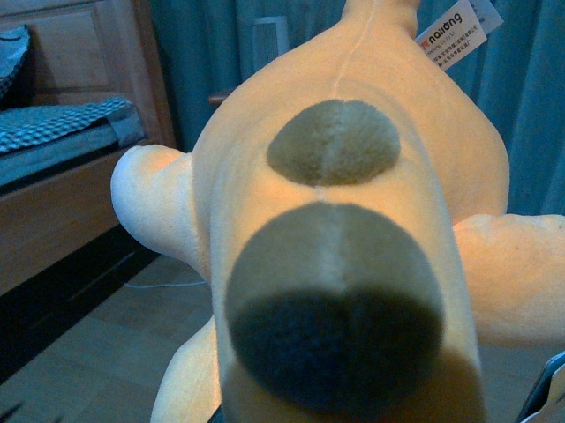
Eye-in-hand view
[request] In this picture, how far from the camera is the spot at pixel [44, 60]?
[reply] Approx. 100.4 centimeters.
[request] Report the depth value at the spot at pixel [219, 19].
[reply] Approx. 93.5 centimeters.
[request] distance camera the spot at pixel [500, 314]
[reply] Approx. 9.4 centimeters.
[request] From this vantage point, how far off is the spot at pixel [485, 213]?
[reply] Approx. 11.0 centimeters.
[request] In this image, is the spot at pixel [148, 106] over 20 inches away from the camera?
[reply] Yes.
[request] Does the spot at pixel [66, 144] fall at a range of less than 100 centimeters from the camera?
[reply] Yes.
